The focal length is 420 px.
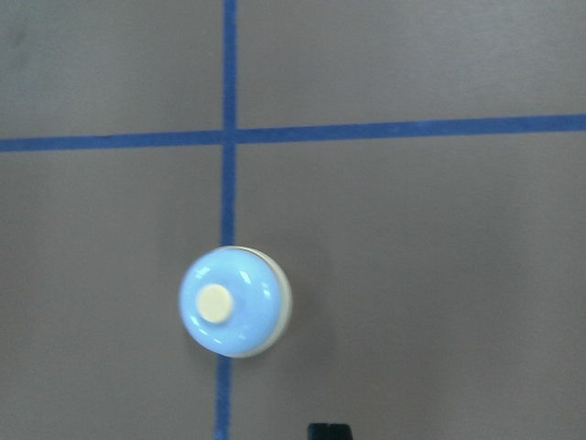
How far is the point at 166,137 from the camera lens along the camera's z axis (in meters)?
0.29

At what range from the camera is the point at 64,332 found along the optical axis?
0.951ft

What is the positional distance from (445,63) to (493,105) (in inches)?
1.56

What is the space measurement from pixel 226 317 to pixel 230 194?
3.29 inches

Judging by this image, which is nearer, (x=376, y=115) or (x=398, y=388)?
(x=398, y=388)

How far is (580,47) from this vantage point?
0.823 feet

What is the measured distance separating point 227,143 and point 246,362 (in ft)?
0.47

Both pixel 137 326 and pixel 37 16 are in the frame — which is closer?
pixel 137 326

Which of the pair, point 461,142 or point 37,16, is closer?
point 461,142

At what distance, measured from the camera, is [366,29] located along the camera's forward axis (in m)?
0.28

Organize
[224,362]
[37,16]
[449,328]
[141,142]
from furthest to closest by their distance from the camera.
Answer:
1. [37,16]
2. [141,142]
3. [224,362]
4. [449,328]

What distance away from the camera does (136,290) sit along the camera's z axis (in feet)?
0.93

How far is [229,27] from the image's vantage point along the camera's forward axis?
0.29 m

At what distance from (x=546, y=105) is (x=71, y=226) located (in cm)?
32.0

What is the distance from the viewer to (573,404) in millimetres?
229

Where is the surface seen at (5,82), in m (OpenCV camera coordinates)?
(-0.224, -0.106, 0.326)

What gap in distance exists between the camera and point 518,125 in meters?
0.25

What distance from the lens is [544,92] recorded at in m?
0.25

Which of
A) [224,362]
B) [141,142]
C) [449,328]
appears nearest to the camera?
[449,328]

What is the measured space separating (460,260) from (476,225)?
2.3 centimetres

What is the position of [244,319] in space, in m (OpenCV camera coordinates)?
(-0.028, 0.057, 0.240)

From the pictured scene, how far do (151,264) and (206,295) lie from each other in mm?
65

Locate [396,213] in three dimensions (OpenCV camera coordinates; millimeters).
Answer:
(63, -3, 260)
